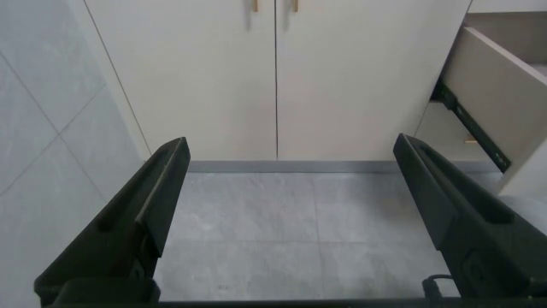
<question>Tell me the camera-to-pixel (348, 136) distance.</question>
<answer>approximately 83.0 centimetres</answer>
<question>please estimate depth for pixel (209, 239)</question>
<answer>approximately 81.2 centimetres</answer>
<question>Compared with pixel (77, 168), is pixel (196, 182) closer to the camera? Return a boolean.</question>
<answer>false</answer>
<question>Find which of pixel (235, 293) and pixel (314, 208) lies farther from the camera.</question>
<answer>pixel (314, 208)</answer>
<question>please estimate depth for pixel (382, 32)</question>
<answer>approximately 61.1 centimetres</answer>
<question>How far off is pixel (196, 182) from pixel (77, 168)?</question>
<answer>approximately 42.5 centimetres</answer>
